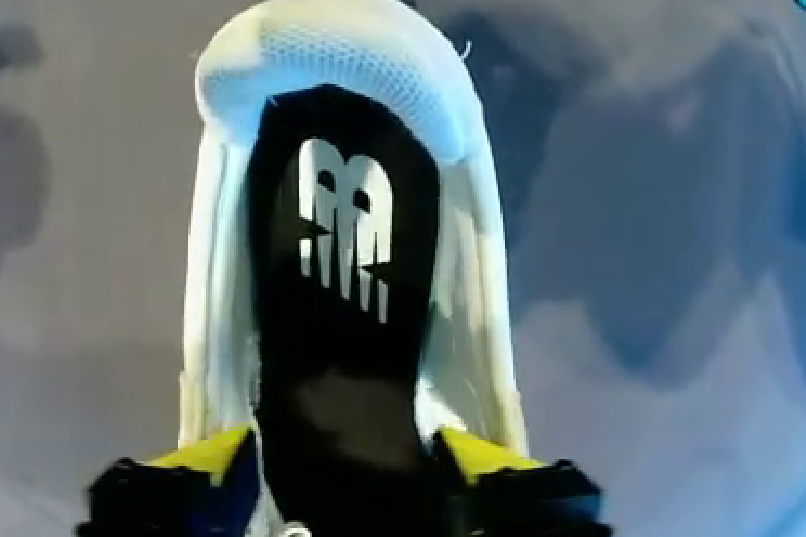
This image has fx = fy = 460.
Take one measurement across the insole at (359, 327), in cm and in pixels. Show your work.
True size ≈ 5.7 cm
Edges: (257, 329), (424, 327)
Size in the image = √((424 - 257)² + (329 - 327)²) = 167 px
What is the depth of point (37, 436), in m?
0.22
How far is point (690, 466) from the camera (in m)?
0.21
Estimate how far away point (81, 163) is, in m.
0.18
